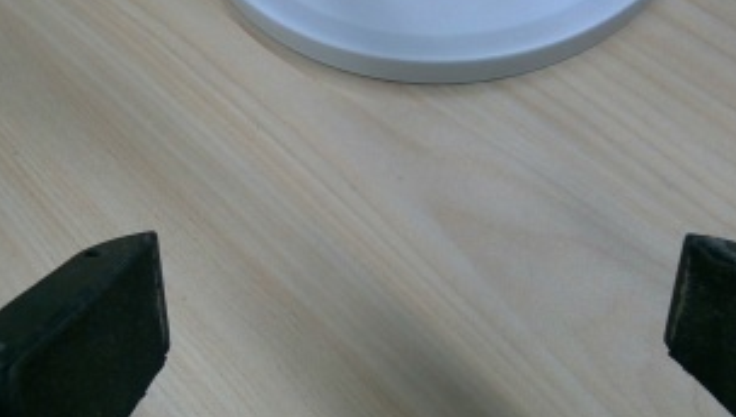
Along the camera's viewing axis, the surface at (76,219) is 184 mm out.
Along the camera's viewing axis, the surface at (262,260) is 174 mm out.
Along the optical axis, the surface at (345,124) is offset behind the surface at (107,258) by 110 mm.
